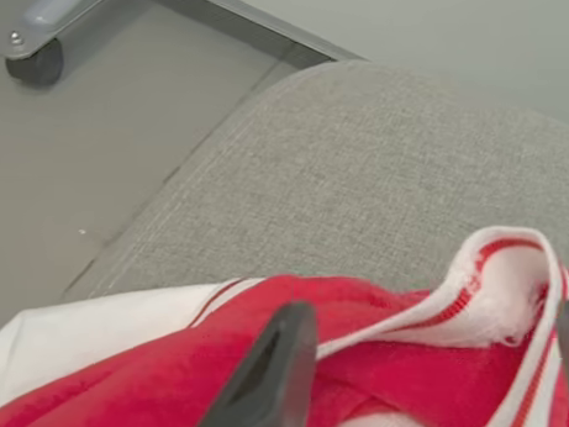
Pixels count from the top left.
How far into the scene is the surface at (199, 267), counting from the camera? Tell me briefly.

257 mm, roughly.

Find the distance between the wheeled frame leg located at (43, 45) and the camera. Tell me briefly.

It's roughly 778 mm from the lens.

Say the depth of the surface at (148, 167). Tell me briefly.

Estimated at 753 mm.

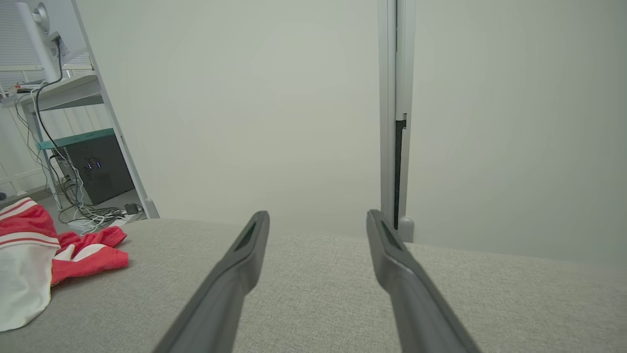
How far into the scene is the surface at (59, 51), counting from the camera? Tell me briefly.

1104 mm, roughly.

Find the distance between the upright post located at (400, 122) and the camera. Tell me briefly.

It's roughly 562 mm from the lens.

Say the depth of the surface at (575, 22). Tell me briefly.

Estimated at 380 mm.

